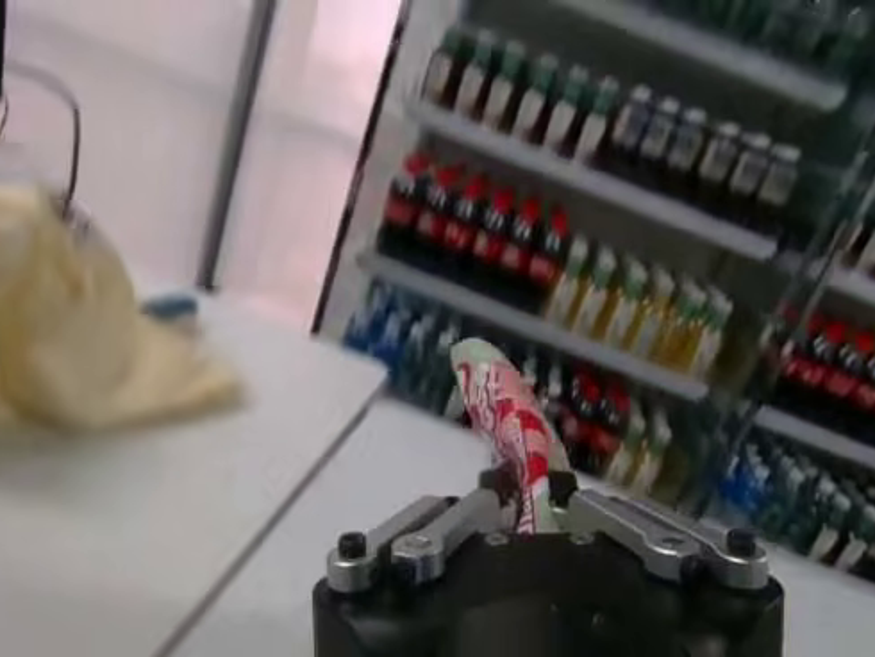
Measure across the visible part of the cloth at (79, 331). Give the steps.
Physical span: about 14.7 cm
Edge pixels: (79, 222), (79, 429)
Apparent span = 429 - 222 = 207 px
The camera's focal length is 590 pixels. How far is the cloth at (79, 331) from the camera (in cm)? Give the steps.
Depth = focal length * physical span / apparent span = 590 * 14.7 / 207 = 41.9 cm
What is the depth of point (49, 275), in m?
0.386
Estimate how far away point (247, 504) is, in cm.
41.4
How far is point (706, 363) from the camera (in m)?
1.276
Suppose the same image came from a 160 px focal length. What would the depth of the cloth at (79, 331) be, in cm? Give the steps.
Depth = focal length * physical span / apparent span = 160 * 14.7 / 207 = 11.4 cm
